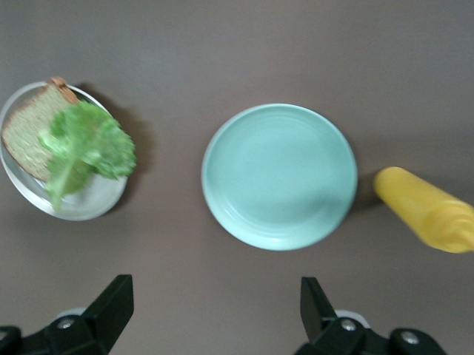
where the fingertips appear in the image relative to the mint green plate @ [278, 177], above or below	below
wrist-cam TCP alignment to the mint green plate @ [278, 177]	68 millimeters to the right, then 35 millimeters up
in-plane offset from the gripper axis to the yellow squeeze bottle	185 millimeters to the right, then 16 millimeters up
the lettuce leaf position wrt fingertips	186 millimeters to the left, then 81 millimeters up, then 223 millimeters forward
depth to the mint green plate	394 millimeters
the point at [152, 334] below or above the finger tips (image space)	below
